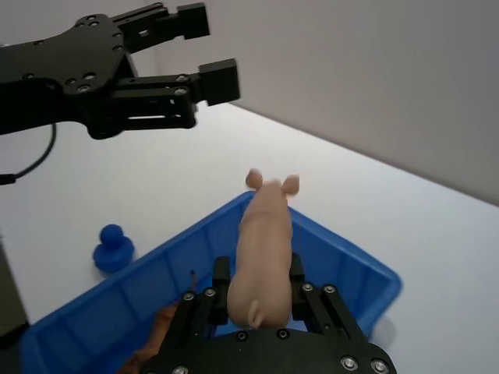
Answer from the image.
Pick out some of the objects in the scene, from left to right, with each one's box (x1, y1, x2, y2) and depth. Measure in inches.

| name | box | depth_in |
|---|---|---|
| blue plastic bin | [22, 192, 402, 374] | 10.2 |
| blue knob toy | [93, 224, 134, 273] | 13.8 |
| brown toy animal | [228, 169, 299, 329] | 4.7 |

